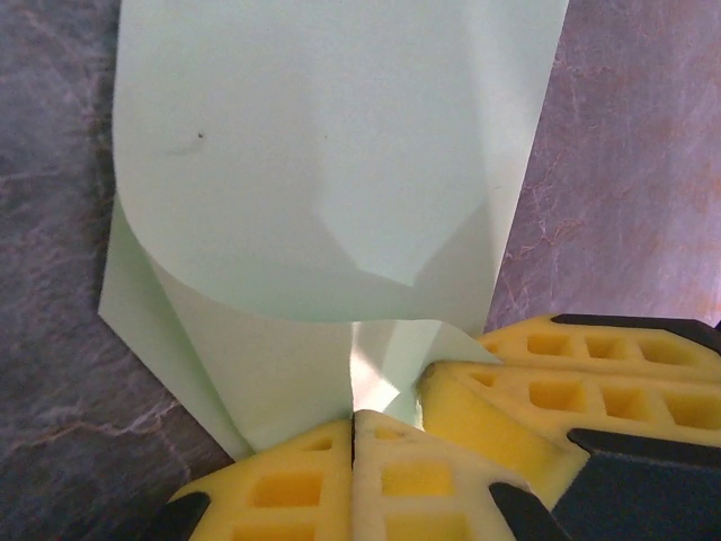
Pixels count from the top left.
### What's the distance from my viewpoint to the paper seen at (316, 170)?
8.2 cm.

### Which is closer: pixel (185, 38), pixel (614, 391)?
Pixel (185, 38).

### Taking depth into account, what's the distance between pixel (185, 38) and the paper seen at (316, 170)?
3.0 cm.

